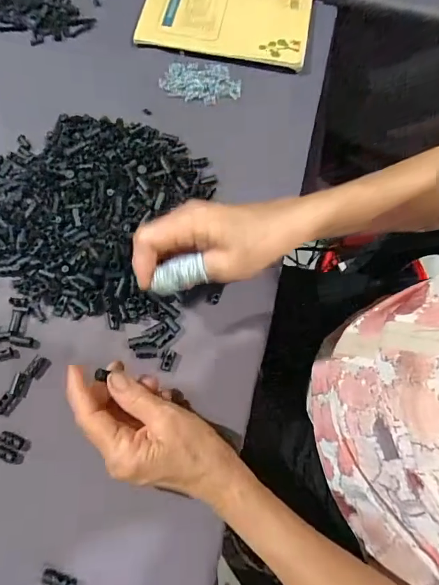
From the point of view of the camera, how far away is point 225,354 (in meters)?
0.365

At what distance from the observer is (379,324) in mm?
374

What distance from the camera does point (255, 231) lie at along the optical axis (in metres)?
0.285

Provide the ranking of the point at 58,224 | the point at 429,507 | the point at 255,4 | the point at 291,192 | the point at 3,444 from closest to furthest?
1. the point at 429,507
2. the point at 3,444
3. the point at 58,224
4. the point at 255,4
5. the point at 291,192

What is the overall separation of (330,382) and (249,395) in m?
0.080

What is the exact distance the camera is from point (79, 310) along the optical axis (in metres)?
0.358

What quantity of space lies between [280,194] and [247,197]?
0.161 feet

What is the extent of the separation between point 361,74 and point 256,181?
20.4 cm

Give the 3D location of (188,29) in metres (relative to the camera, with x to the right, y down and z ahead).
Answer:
(-0.041, -0.328, 0.505)

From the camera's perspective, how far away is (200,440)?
0.919 feet

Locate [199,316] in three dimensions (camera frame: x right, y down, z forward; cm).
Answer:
(-1.9, 2.2, 37.1)

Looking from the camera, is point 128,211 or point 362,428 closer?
point 362,428

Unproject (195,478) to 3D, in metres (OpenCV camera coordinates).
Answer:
(-0.017, 0.124, 0.273)

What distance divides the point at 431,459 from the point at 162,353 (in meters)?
0.211

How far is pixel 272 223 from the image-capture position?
290 mm

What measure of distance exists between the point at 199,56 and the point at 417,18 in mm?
293

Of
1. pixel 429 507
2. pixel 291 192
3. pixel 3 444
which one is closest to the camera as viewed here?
pixel 429 507

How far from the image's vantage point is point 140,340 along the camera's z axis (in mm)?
354

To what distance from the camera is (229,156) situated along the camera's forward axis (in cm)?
56.1

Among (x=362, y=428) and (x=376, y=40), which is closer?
(x=362, y=428)

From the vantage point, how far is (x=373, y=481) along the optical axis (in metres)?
0.327

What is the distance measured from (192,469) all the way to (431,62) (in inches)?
24.26
